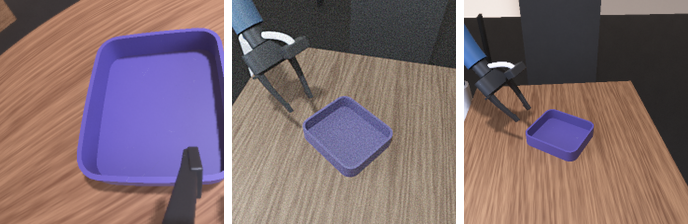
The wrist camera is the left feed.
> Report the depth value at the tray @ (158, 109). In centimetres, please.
25.3 cm
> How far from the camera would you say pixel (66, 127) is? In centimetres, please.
29.7 cm
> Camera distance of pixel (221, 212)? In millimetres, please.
180 mm
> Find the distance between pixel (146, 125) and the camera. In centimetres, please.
25.0 cm
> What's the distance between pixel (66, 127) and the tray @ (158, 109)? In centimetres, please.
13.3 cm
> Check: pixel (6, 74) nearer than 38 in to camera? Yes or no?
yes
